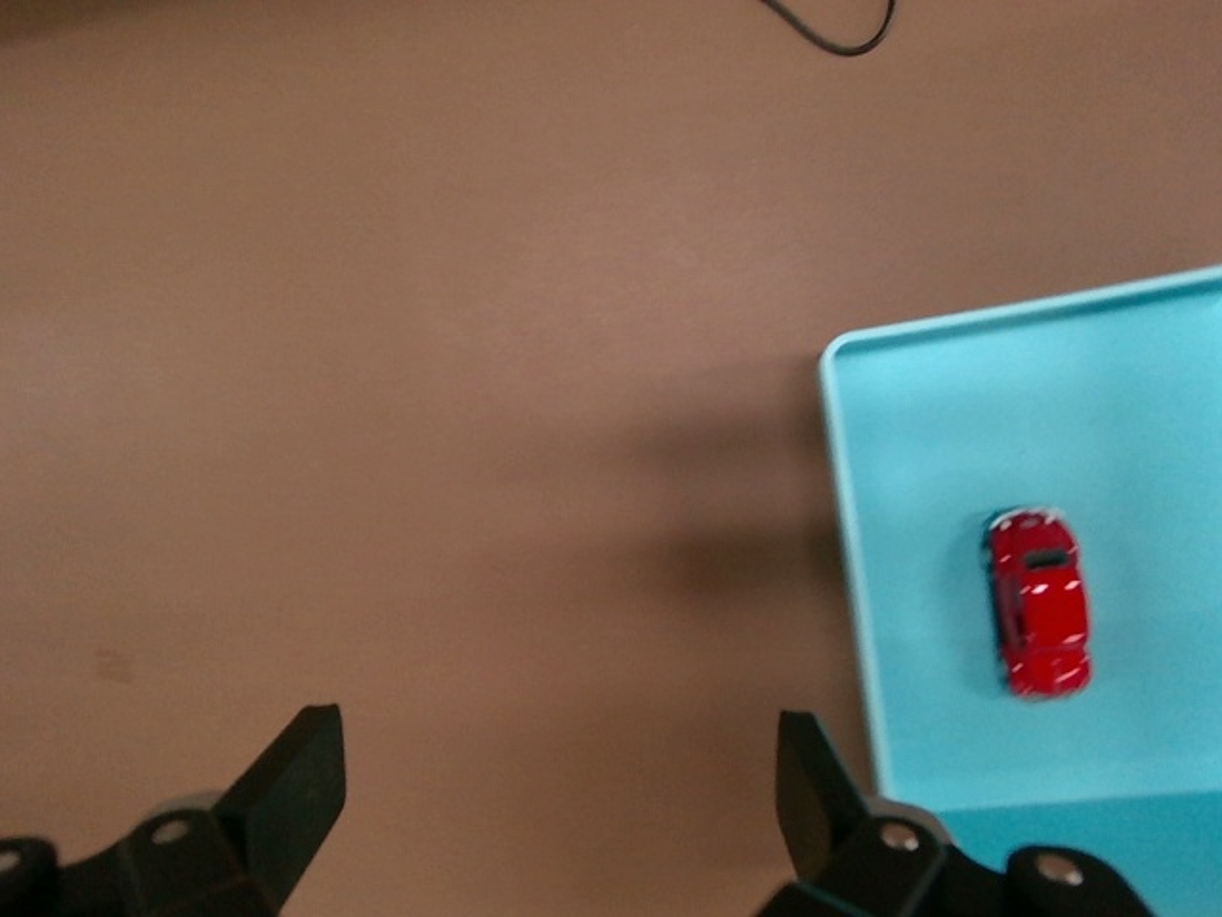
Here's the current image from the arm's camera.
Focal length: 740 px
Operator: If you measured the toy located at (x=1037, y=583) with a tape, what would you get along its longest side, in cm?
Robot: 10.7
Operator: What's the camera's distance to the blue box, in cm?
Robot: 41.8
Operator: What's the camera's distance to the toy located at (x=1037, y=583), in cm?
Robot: 40.1
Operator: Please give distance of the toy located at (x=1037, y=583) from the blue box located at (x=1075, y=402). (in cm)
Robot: 10.7
